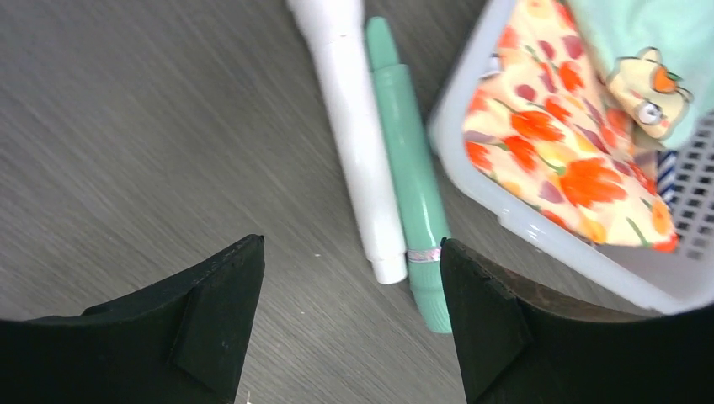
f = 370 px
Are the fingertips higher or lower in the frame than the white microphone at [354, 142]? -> In the frame, the fingertips appear lower than the white microphone at [354, 142].
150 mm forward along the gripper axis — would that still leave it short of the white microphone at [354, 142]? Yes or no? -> No
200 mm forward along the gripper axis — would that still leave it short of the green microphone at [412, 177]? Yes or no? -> No
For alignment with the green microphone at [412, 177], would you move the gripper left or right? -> That's right.
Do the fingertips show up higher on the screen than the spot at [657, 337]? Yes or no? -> Yes.
